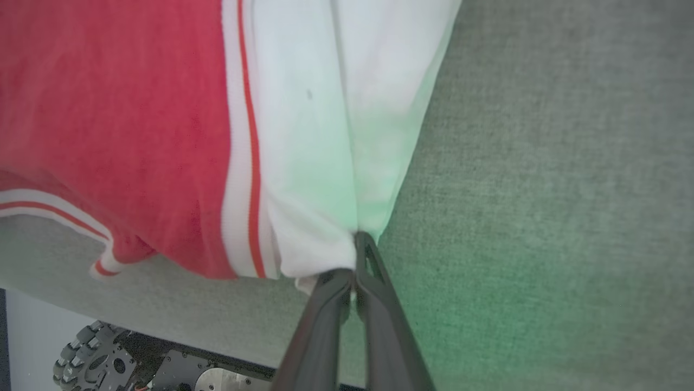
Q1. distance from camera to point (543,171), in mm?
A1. 89 millimeters.

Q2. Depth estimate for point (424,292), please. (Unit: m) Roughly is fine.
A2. 0.11 meters.

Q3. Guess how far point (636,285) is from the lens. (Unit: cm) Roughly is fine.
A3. 9 centimeters.

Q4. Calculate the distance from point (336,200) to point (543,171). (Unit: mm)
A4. 71 millimeters.

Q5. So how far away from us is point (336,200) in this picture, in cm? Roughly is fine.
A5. 10 centimeters.

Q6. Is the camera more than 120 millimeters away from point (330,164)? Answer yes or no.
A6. No.

